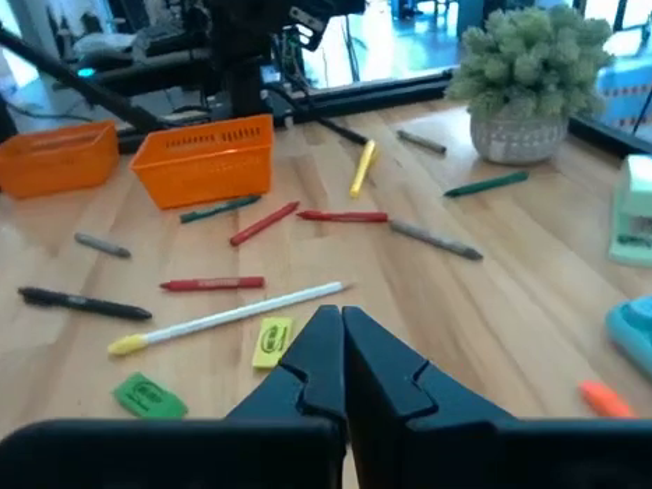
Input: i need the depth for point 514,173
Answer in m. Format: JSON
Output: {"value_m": 0.452}
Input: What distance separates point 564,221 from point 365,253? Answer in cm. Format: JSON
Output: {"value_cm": 16.8}
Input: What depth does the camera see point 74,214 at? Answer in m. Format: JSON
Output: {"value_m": 0.511}
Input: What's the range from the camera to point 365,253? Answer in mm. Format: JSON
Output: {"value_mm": 377}
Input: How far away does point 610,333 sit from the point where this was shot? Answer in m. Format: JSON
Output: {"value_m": 0.268}
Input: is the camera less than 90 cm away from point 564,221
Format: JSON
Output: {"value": true}
